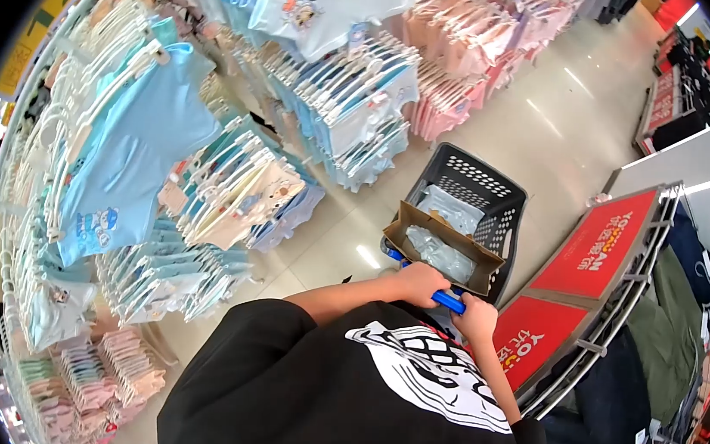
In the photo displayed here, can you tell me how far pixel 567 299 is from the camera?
0.663 m

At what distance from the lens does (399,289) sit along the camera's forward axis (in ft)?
1.457

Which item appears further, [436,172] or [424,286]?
[436,172]

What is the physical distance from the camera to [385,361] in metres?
0.215

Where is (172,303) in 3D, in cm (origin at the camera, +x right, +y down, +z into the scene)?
(-56.4, 23.3, 64.9)

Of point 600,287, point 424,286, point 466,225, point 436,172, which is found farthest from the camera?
point 466,225

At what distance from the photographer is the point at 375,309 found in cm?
35.6

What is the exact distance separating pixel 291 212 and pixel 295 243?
0.489m

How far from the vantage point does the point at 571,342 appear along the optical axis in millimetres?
537

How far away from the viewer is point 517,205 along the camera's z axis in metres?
0.845

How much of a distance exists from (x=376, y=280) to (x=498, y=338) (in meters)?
0.773

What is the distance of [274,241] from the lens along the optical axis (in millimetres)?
941

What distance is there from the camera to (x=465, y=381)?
0.248 m

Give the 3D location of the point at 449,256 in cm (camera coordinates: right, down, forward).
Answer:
(34.7, 12.2, 93.6)

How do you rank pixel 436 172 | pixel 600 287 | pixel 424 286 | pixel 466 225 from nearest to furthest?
pixel 424 286, pixel 600 287, pixel 436 172, pixel 466 225

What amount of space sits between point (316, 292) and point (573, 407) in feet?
2.550

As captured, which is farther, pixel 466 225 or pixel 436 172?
pixel 466 225

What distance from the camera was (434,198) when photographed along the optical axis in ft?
4.029

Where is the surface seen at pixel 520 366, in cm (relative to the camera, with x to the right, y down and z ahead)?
(53.2, 45.1, 63.8)

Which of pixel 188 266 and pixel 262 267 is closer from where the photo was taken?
pixel 188 266

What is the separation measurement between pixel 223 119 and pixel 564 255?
1.423 meters

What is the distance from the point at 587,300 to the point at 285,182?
0.978 m

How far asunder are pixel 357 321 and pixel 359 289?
0.116 meters
